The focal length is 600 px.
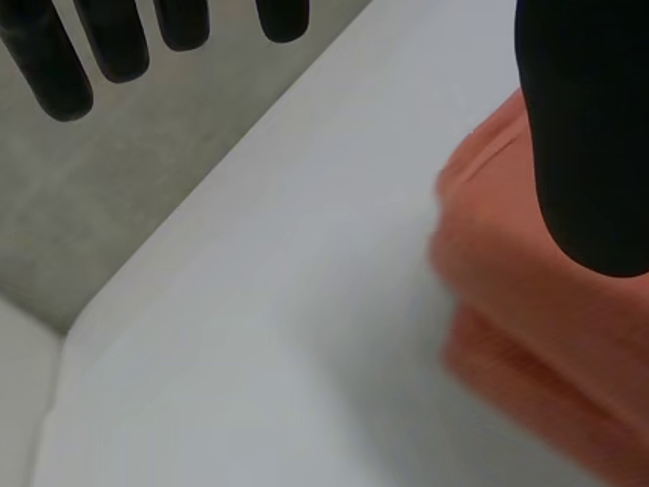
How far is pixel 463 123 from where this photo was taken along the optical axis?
1.188 feet

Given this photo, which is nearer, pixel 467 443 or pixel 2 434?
pixel 467 443

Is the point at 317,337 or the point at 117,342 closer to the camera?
the point at 317,337

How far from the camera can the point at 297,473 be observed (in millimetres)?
273

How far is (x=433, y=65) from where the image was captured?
0.438 m

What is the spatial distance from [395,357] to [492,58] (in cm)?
21.3

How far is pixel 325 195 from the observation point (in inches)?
16.82

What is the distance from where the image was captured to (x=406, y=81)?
0.453m

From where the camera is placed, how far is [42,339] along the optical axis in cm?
64.1

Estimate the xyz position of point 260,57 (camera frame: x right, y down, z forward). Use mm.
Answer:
(-70, -206, 653)

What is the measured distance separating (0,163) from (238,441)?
1.504 feet

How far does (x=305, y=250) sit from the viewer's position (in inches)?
15.58

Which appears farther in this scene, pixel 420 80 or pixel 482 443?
pixel 420 80

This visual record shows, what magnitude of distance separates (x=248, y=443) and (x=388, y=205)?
15.5 centimetres

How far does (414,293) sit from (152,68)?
448 mm

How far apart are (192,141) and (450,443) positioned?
510mm

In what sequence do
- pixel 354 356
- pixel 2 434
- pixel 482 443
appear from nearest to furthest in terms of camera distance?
1. pixel 482 443
2. pixel 354 356
3. pixel 2 434

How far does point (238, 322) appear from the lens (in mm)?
396

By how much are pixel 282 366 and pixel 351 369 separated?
5.3 cm

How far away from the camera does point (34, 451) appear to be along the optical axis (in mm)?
491

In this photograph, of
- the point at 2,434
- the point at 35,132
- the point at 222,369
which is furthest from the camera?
the point at 35,132

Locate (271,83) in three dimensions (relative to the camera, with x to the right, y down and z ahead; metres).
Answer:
(-0.060, -0.180, 0.667)

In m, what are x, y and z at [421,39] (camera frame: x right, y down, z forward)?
(0.078, -0.165, 0.484)
